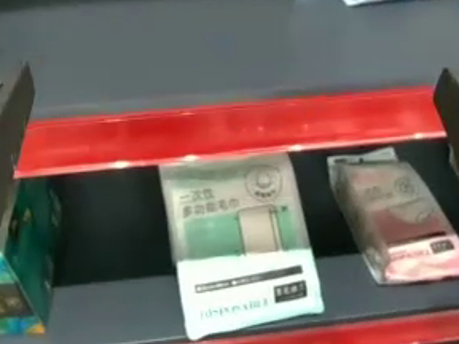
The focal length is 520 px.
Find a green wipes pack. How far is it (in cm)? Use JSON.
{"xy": [239, 236], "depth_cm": 66.3}
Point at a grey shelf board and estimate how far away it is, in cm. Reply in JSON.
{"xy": [112, 316], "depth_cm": 67.5}
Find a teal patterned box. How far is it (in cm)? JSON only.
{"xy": [13, 314], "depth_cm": 62.7}
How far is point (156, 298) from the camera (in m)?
0.69
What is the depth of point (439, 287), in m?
0.69
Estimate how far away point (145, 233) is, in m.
0.76
